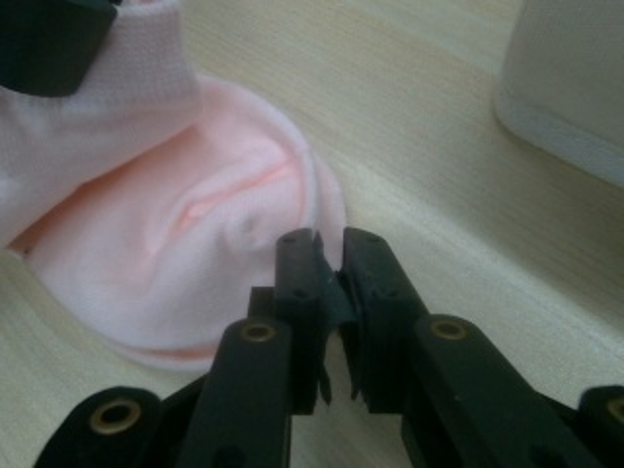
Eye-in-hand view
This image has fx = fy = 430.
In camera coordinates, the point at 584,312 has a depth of 0.10 meters.
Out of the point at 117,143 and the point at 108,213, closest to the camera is the point at 117,143.
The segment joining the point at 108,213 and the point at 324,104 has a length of 0.07 meters.
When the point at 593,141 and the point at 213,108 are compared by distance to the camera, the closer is the point at 593,141.
